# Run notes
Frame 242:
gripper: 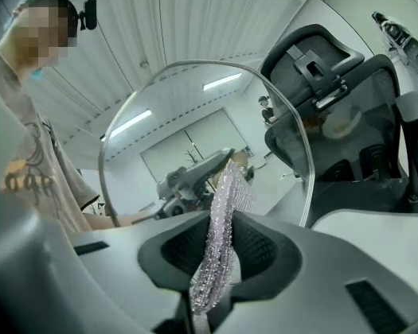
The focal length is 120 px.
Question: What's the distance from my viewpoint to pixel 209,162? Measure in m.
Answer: 0.17

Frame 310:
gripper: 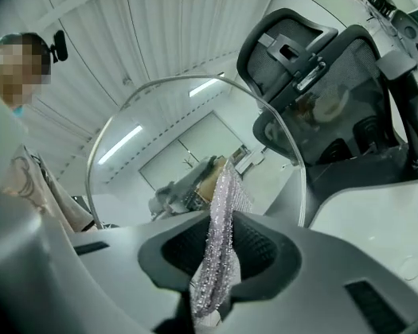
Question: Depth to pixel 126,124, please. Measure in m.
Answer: 2.25

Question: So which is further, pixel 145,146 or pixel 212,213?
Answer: pixel 145,146

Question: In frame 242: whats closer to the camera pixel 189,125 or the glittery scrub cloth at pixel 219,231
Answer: glittery scrub cloth at pixel 219,231

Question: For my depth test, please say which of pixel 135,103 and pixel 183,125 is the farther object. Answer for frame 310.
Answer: pixel 183,125

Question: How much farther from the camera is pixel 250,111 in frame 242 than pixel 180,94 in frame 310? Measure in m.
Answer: 1.44

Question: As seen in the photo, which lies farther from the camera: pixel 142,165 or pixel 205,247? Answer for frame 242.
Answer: pixel 142,165

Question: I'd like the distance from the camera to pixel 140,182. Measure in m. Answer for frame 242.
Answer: 3.73

